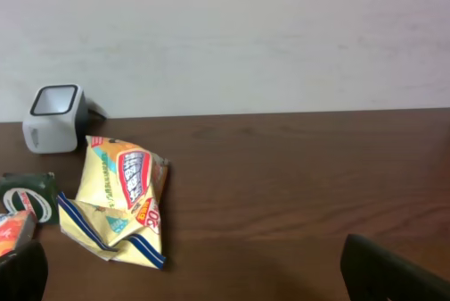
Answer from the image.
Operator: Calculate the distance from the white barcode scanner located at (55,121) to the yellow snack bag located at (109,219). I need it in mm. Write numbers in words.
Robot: Two hundred sixty-two millimetres
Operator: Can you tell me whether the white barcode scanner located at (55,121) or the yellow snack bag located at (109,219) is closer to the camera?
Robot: The yellow snack bag
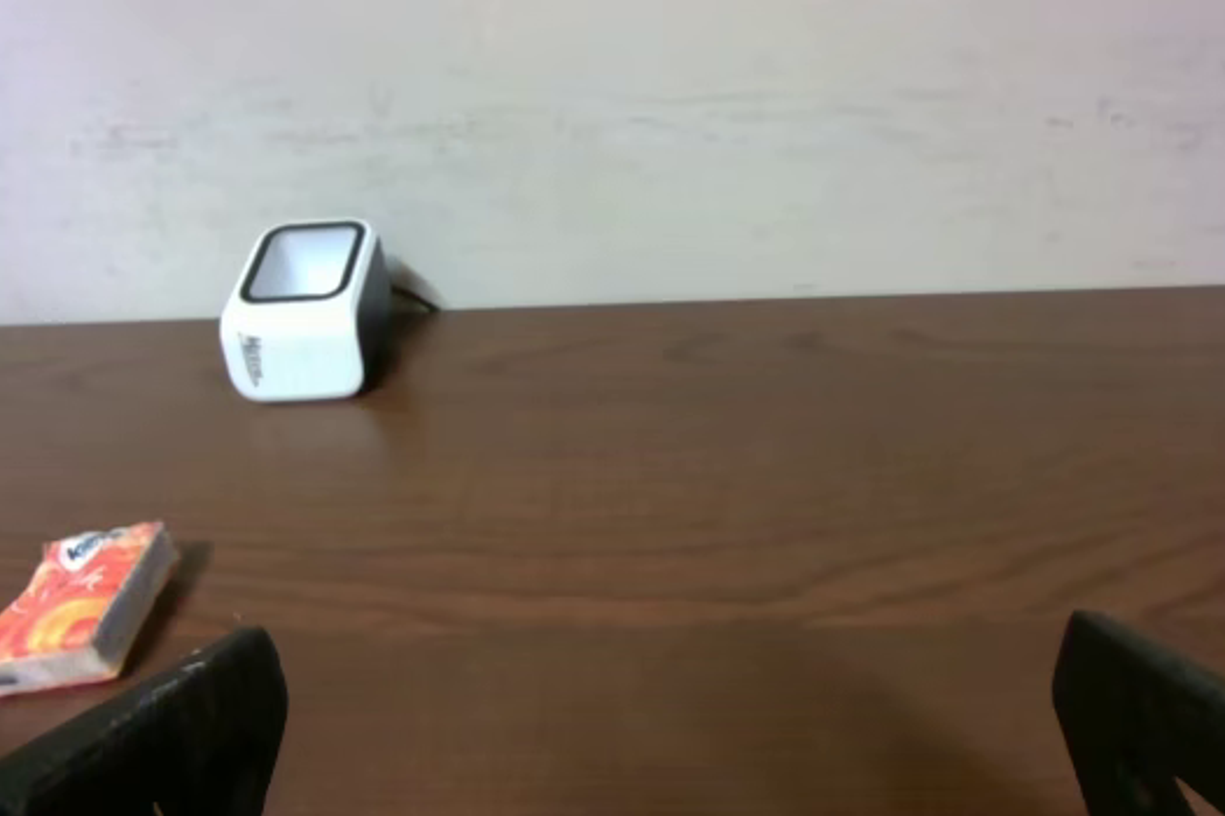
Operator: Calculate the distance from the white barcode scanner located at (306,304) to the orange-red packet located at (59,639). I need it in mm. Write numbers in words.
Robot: Two hundred forty-three millimetres
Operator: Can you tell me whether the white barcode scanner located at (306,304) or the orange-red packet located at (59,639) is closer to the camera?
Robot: The orange-red packet
